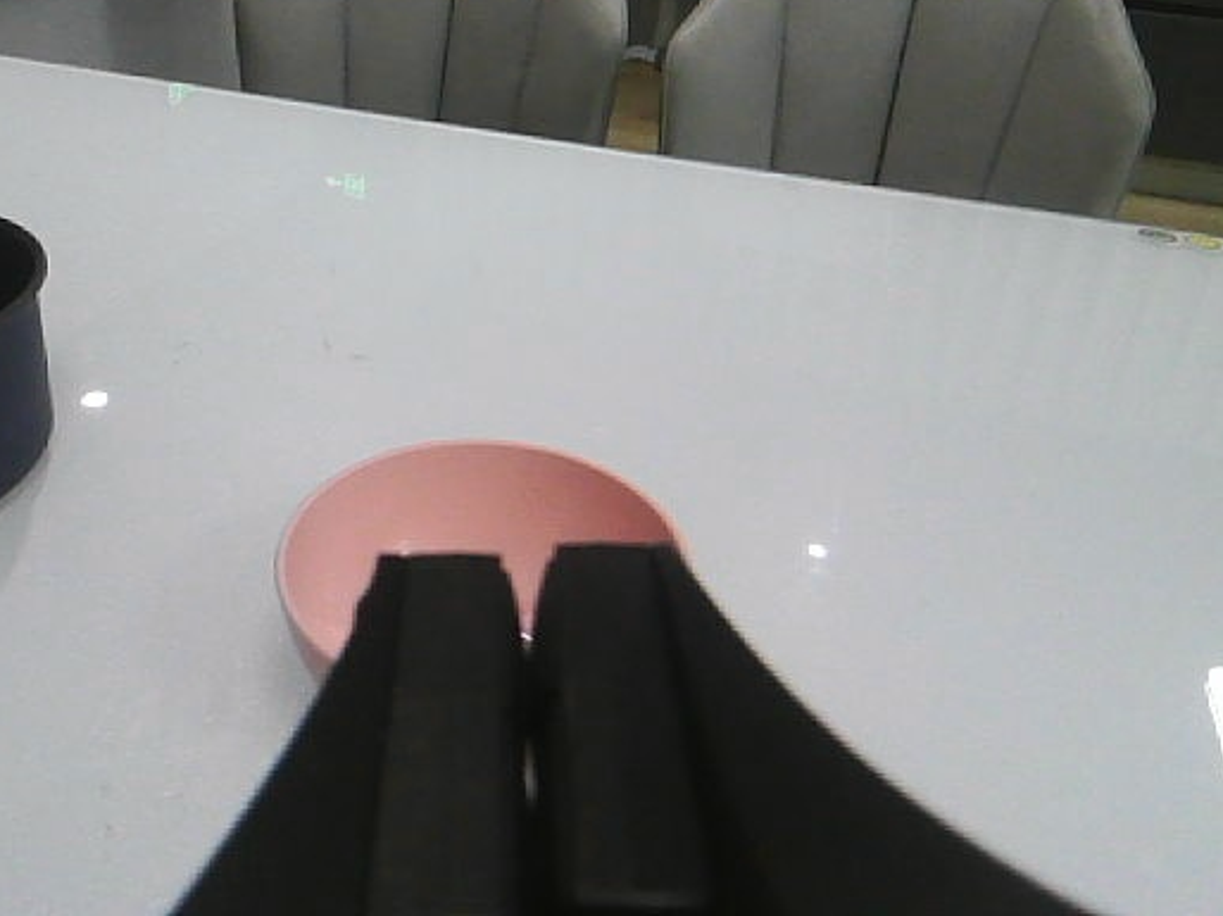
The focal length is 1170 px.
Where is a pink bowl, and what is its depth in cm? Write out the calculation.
Position in the image: (498, 498)
Edges: (277, 579), (646, 499)
Size in the image = √((646 − 277)² + (579 − 499)²) = 378 px
Real size ≈ 13.2 cm
Distance = focal length × real size / size in the image = 1170 × 13.2 / 378 = 40.9 cm
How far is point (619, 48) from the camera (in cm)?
128.8
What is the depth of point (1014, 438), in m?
0.58
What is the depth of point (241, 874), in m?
0.07
